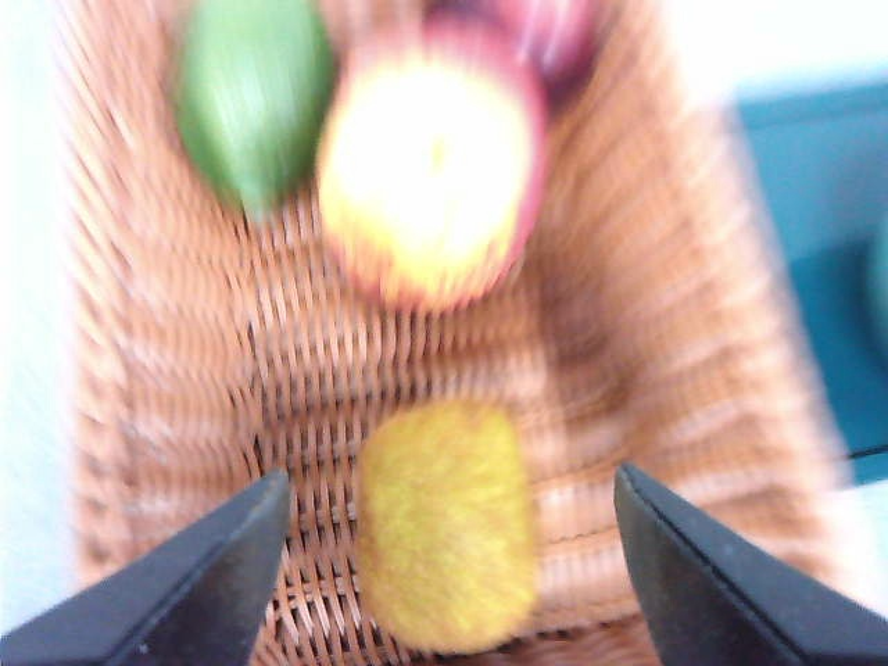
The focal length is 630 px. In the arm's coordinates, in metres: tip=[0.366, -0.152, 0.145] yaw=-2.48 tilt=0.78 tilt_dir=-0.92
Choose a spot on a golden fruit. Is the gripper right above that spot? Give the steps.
Golden fruit: at (447, 526)
Spot straight below the gripper: (455, 523)
Error right in the image ≈ -0.002 m
Error up in the image ≈ -0.001 m
Image right, in the arm's axes = (cos(yaw), sin(yaw)) = (cos(-2.48), sin(-2.48)) = (-0.789, -0.614)
Image up, in the arm's axes = (-sin(yaw), cos(yaw)) = (0.614, -0.789)
Move = error right × image right + error up × image up = -0.002 × (-0.789, -0.614) + (-0.001) × (0.614, -0.789) = (0.001, 0.002) m
Target = tip + move = (0.366, -0.152) + (0.001, 0.002) = (0.367, -0.150) m
Distance to move = √(0.001² + 0.002²) = 0.002 m
Lined up (within 0.02 m)? 0.002 < 0.02, so yes
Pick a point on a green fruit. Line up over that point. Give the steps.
Green fruit: at (253, 99)
Spot straight below the gripper: (455, 523)
Error right in the image ≈ -0.067 m
Error up in the image ≈ 0.132 m
Image right, in the arm's axes = (cos(yaw), sin(yaw)) = (cos(-2.48), sin(-2.48)) = (-0.789, -0.614)
Image up, in the arm's axes = (-sin(yaw), cos(yaw)) = (0.614, -0.789)
Move = error right × image right + error up × image up = -0.067 × (-0.789, -0.614) + 0.132 × (0.614, -0.789) = (0.134, -0.063) m
Target = tip + move = (0.366, -0.152) + (0.134, -0.063) = (0.500, -0.215) m
Distance to move = √(0.134² + (-0.063)²) = 0.148 m
Lined up already (within 0.02 m)? 0.148 ≥ 0.02, so no
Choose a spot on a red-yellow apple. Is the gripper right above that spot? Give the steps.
Red-yellow apple: at (432, 181)
Spot straight below the gripper: (455, 523)
Error right in the image ≈ -0.007 m
Error up in the image ≈ 0.093 m
Image right, in the arm's axes = (cos(yaw), sin(yaw)) = (cos(-2.48), sin(-2.48)) = (-0.789, -0.614)
Image up, in the arm's axes = (-sin(yaw), cos(yaw)) = (0.614, -0.789)
Move = error right × image right + error up × image up = -0.007 × (-0.789, -0.614) + 0.093 × (0.614, -0.789) = (0.063, -0.069) m
Target = tip + move = (0.366, -0.152) + (0.063, -0.069) = (0.429, -0.221) m
Distance to move = √(0.063² + (-0.069)²) = 0.093 m
Lined up (within 0.02 m)? 0.093 ≥ 0.02, so no
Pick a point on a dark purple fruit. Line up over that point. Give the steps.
Dark purple fruit: at (555, 35)
Spot straight below the gripper: (455, 523)
Error right in the image ≈ 0.033 m
Error up in the image ≈ 0.155 m
Image right, in the arm's axes = (cos(yaw), sin(yaw)) = (cos(-2.48), sin(-2.48)) = (-0.789, -0.614)
Image up, in the arm's axes = (-sin(yaw), cos(yaw)) = (0.614, -0.789)
Move = error right × image right + error up × image up = 0.033 × (-0.789, -0.614) + 0.155 × (0.614, -0.789) = (0.069, -0.143) m
Target = tip + move = (0.366, -0.152) + (0.069, -0.143) = (0.435, -0.295) m
Distance to move = √(0.069² + (-0.143)²) = 0.159 m
Lined up already (within 0.02 m)? 0.159 ≥ 0.02, so no
